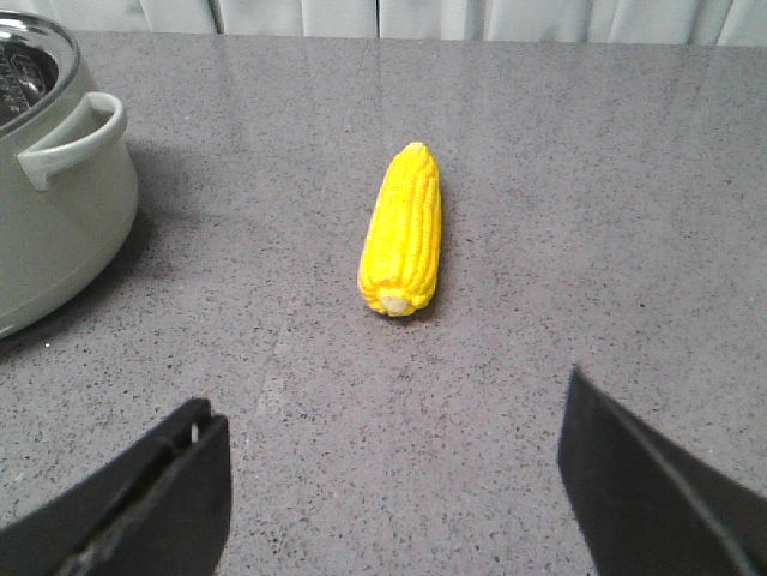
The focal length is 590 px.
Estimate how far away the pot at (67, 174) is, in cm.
38.3
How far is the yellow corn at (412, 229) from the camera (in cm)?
40.5
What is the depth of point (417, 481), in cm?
31.1
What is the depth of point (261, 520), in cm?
29.9
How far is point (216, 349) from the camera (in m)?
0.377
